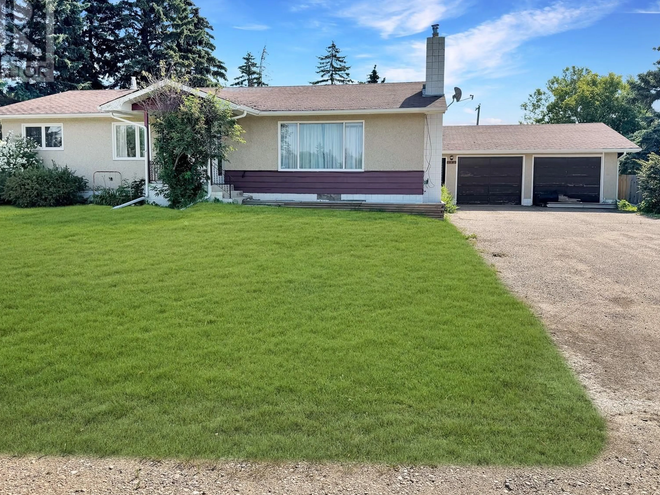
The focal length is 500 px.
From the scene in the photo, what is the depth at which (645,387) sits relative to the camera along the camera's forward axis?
13.9 feet

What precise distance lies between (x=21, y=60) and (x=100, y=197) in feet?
65.6

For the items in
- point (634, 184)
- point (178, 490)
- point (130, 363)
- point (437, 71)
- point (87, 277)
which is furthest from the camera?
point (634, 184)

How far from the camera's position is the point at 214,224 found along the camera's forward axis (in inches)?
414

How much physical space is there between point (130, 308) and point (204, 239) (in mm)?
3439

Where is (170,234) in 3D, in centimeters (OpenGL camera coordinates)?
(-308, 24, -950)

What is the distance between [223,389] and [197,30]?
37.3m

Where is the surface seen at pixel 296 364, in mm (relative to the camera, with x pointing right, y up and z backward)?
(-305, -1055, -4472)

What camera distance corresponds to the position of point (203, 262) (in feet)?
25.0

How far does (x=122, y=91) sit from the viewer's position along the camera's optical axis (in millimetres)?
19140

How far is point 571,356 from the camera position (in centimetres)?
481

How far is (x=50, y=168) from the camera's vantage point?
16.5m

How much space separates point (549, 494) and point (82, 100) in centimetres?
1942

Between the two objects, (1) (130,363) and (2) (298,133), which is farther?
(2) (298,133)

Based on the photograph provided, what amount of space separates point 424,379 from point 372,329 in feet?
3.69

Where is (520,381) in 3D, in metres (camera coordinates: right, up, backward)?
(1.62, -1.14, -4.24)

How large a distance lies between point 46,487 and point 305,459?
154 cm

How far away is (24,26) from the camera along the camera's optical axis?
2826 centimetres

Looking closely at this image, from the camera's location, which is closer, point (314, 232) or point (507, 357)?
point (507, 357)

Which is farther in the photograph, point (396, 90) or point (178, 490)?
point (396, 90)

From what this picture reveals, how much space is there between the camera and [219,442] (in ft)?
11.0

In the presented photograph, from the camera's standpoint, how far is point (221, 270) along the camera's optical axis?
23.6ft

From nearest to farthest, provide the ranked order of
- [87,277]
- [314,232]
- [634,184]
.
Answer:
[87,277] < [314,232] < [634,184]
